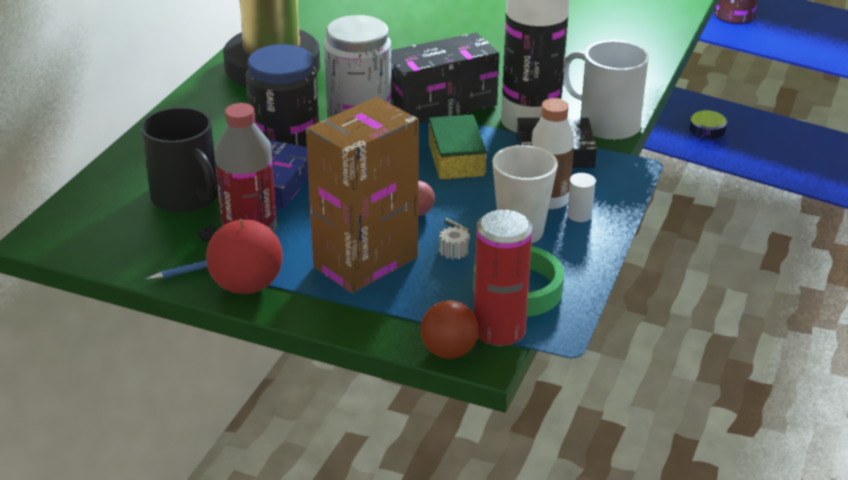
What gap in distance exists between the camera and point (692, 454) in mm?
2269

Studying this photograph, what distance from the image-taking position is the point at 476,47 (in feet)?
5.509

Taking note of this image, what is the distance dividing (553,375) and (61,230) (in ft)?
3.872

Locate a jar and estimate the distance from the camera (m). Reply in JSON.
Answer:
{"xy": [283, 92], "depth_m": 1.554}

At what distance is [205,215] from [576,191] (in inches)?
16.61

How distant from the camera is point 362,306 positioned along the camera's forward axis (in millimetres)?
1369

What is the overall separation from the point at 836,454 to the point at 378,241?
1.226m

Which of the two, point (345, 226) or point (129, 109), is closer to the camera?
point (345, 226)

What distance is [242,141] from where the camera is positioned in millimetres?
1397

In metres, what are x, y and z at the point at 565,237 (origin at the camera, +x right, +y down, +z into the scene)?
(0.158, -0.003, 1.473)

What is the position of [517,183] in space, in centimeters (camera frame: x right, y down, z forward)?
(10.0, -6.0, 140.5)

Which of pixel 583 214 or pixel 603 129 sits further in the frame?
pixel 603 129

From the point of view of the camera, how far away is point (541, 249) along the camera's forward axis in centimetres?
141.2

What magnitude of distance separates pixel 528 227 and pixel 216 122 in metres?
0.574

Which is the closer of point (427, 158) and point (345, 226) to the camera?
point (345, 226)

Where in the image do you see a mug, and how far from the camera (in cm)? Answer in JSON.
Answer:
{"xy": [181, 161], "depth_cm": 147.2}

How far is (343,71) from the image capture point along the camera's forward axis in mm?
1588

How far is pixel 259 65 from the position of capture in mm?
1561

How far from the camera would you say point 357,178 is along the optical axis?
1312 mm
